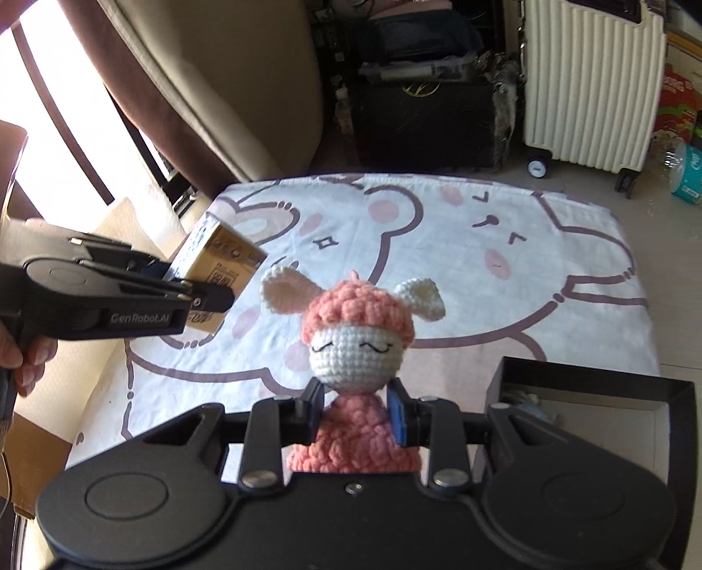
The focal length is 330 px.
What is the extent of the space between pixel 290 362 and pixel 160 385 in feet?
0.61

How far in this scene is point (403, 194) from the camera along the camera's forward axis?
0.46 m

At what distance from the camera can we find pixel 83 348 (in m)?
0.37

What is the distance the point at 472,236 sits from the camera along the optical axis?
1.296 ft

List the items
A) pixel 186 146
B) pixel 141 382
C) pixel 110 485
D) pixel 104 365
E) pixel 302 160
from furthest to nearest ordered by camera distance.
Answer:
1. pixel 302 160
2. pixel 186 146
3. pixel 104 365
4. pixel 141 382
5. pixel 110 485

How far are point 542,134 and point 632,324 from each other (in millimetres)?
583

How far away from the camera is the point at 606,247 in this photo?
1.120 feet

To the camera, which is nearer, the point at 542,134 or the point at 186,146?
the point at 186,146

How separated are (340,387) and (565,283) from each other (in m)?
0.32

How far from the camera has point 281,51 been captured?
0.58 metres

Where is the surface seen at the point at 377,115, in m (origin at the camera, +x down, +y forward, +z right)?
(-0.451, 0.687, 0.048)

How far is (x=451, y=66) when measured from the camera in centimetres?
59.0

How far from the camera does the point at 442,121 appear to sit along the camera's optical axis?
2.137ft

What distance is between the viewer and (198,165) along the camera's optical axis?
53.2 cm

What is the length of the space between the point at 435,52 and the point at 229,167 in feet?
1.87

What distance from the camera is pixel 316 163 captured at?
85.6 cm

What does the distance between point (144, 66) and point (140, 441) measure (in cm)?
54.5

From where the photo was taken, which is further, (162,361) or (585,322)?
(162,361)

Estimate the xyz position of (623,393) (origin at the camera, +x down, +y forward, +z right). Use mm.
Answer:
(78, 211, 236)

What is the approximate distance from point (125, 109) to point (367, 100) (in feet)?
1.75

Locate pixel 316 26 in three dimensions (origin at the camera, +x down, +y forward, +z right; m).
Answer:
(-0.880, 0.749, -0.129)

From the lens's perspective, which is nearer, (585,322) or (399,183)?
(585,322)

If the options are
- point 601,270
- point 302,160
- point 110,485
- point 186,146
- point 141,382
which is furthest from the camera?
point 302,160
